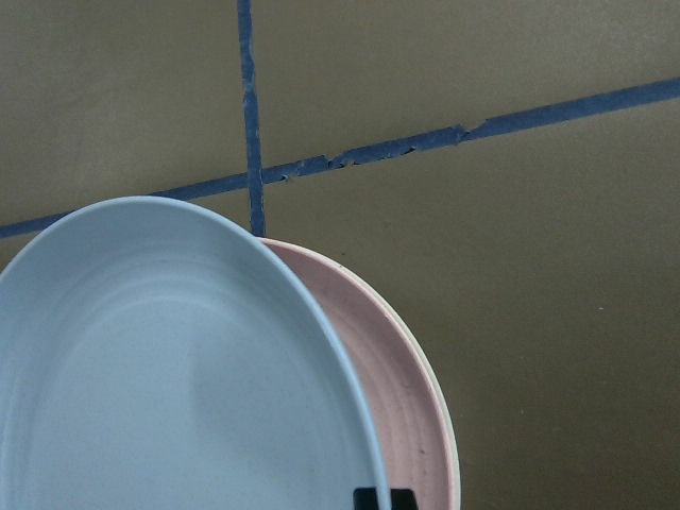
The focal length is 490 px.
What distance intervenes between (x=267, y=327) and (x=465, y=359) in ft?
0.355

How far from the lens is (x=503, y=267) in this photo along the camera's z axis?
0.795 ft

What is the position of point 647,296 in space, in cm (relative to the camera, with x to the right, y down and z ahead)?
(13.7, 2.0, 22.0)

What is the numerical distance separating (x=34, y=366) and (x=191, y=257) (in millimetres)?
89

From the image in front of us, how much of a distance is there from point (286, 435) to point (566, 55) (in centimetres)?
22.3

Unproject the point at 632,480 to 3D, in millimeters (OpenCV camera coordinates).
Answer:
(126, 98, 212)

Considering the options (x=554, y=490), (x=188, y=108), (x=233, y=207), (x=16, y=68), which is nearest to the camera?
(x=554, y=490)

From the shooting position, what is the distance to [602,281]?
0.744ft

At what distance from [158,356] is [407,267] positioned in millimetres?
129

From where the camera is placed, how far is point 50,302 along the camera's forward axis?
0.205 m

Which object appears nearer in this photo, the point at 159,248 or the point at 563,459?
the point at 159,248

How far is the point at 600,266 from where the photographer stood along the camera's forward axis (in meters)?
0.228

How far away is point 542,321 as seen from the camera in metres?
0.233

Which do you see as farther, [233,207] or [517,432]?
[233,207]

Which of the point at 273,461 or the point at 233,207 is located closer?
the point at 273,461

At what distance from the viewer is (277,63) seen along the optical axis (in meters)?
0.305

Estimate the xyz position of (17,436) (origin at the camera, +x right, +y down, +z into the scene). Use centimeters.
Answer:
(-14.0, 7.9, 21.1)

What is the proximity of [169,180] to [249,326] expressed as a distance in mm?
172

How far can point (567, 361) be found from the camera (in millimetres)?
227

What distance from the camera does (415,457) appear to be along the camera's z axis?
0.220m

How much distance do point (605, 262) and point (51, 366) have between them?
25.1 centimetres

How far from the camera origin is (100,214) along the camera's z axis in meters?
0.189

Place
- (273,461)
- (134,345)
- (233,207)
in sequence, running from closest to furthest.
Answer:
(273,461), (134,345), (233,207)
